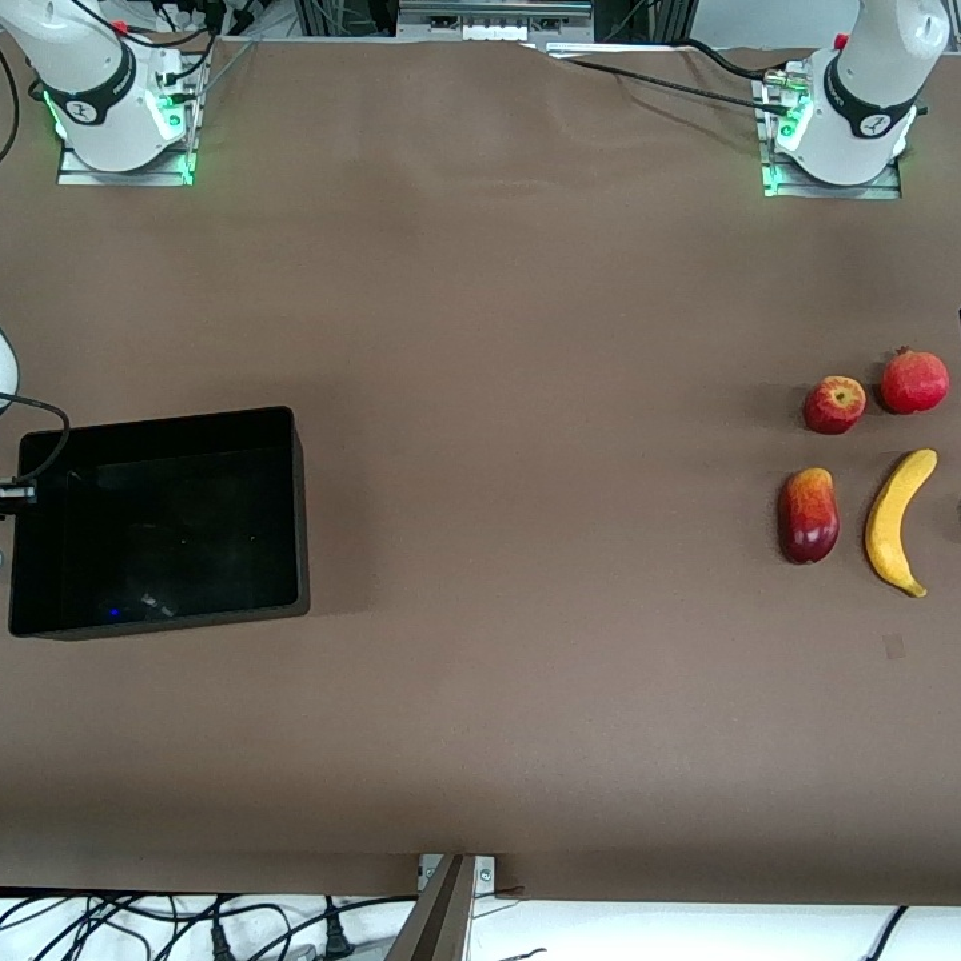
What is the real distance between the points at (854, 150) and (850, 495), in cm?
49.1
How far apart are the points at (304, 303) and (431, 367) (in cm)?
20.1
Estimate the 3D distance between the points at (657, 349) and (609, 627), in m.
0.384
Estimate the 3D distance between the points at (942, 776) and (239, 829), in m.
0.805
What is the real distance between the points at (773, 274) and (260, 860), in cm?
99.1
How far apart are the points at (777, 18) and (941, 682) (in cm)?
188.7
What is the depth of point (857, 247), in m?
1.224
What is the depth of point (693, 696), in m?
1.027
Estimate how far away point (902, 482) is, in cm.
107.2
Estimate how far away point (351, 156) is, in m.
1.266
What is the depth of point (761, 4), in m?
2.244
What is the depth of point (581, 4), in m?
2.197
